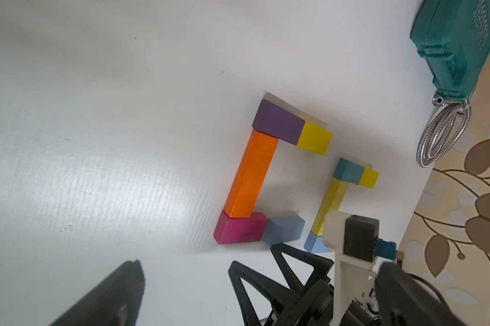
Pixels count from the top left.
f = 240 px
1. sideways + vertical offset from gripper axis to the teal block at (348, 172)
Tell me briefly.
Shift 13.5 cm to the right and 12.3 cm down.
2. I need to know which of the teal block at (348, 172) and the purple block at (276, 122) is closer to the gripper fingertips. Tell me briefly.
The purple block is nearer.
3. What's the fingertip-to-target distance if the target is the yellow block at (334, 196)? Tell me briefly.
Estimated at 29.7 cm.
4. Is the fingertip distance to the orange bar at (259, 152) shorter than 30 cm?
yes
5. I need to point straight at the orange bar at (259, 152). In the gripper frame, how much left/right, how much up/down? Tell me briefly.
You'd move 0.1 cm to the left and 3.8 cm down.
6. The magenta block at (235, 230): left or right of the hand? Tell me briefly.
From what I can see, left.
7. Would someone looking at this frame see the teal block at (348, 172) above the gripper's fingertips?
Yes.
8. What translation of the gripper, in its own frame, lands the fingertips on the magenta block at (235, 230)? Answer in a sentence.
Move 2.6 cm to the left, 11.3 cm down and 12.7 cm forward.
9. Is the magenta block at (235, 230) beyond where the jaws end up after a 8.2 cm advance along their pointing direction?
yes
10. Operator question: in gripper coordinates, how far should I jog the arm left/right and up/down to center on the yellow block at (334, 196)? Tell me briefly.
Move 11.3 cm to the right and 15.3 cm down.
